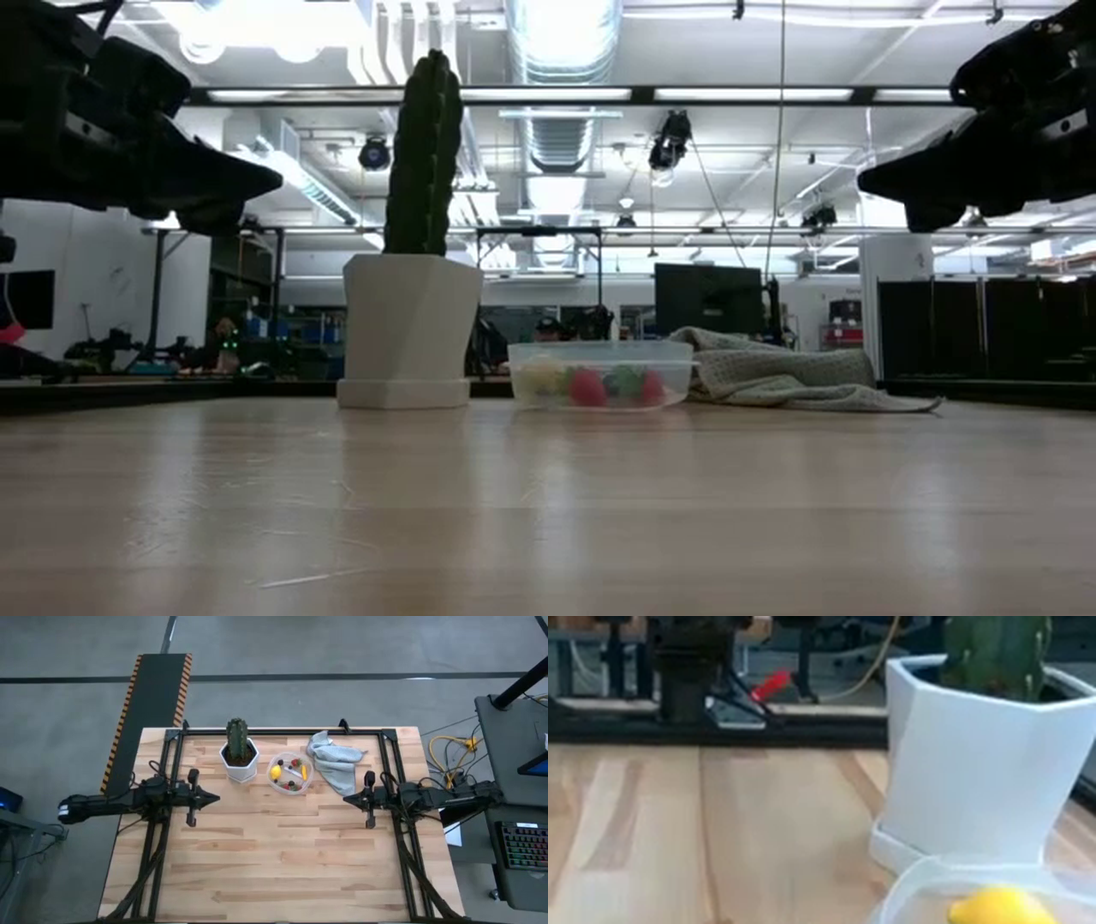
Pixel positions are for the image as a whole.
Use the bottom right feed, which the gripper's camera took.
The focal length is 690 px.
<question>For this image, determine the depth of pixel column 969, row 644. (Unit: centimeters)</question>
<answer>46.0cm.</answer>
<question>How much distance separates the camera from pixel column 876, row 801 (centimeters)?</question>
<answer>62.9cm.</answer>
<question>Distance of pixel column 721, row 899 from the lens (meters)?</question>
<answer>0.439m.</answer>
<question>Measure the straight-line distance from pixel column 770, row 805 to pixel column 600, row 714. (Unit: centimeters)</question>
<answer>25.8cm.</answer>
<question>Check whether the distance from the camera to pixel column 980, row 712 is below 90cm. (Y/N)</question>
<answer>Y.</answer>
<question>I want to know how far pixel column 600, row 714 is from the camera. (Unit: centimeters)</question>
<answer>74.1cm.</answer>
